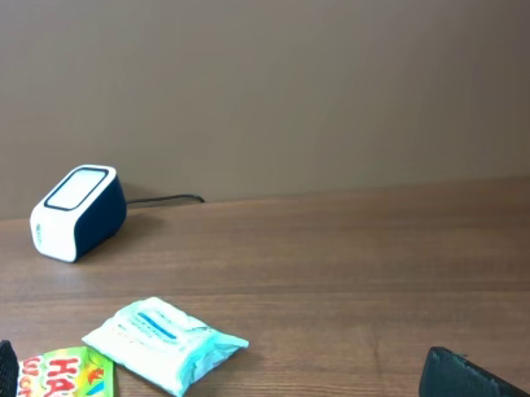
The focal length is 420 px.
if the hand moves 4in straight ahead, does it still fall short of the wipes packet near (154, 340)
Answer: yep
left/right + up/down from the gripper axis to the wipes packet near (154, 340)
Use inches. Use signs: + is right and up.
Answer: -2.1, -6.7
